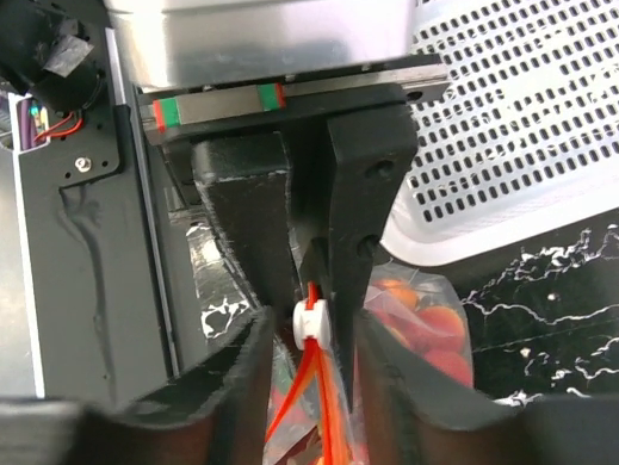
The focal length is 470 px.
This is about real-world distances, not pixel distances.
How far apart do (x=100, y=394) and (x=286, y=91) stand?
0.391 meters

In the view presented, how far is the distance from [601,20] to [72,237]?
0.515m

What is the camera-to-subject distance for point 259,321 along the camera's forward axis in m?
0.128

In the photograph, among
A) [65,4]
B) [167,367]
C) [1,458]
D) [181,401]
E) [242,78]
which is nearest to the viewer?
[1,458]

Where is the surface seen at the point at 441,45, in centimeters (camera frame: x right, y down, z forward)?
(11.9, -16.7, 42.3)

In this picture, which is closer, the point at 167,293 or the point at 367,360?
the point at 367,360

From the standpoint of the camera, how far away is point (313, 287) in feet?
0.501

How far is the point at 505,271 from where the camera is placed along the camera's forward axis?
0.375 meters

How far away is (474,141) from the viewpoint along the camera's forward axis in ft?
1.308

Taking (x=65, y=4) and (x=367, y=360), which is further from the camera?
(x=65, y=4)

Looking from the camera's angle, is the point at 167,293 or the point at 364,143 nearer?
the point at 364,143

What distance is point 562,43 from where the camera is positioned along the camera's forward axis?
40.2 cm

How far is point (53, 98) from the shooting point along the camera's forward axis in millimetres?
437

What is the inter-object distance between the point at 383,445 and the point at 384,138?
0.227ft

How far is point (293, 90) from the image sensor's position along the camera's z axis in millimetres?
113

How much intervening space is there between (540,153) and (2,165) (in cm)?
51.5

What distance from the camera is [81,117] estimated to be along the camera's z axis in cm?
46.6

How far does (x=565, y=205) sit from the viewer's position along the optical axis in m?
0.374

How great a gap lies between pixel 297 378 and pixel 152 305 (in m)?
0.304

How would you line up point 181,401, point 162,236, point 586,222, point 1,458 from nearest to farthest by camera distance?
1. point 1,458
2. point 181,401
3. point 586,222
4. point 162,236

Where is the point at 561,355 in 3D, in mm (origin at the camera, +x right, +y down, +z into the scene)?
(197, 96, 354)

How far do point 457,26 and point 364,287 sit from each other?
357mm

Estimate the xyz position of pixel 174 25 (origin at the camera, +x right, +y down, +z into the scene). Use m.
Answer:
(-0.025, -0.038, 0.089)
